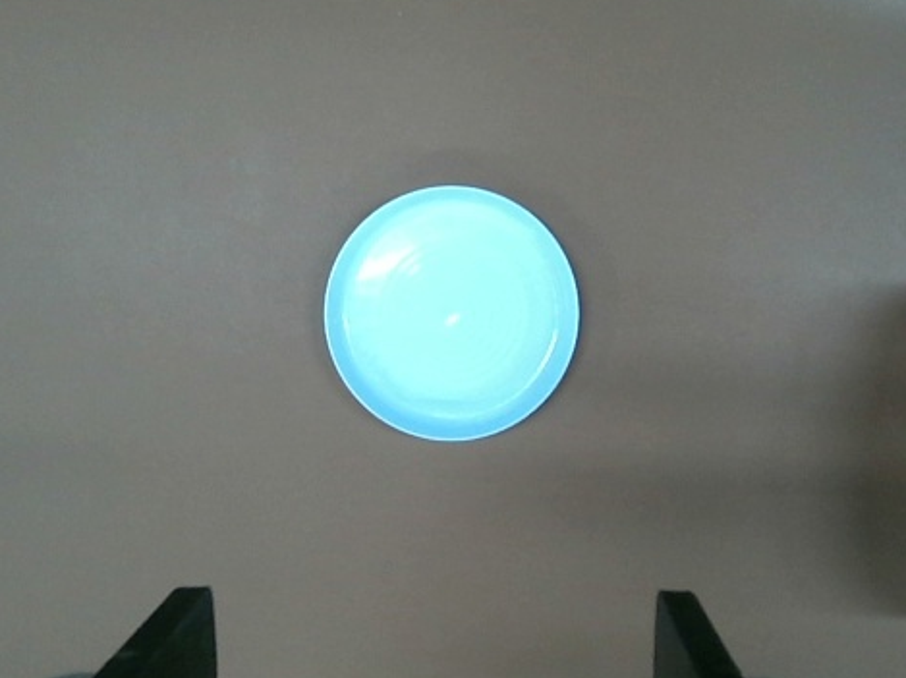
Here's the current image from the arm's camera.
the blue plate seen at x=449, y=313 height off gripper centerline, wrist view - Up by 5 cm.
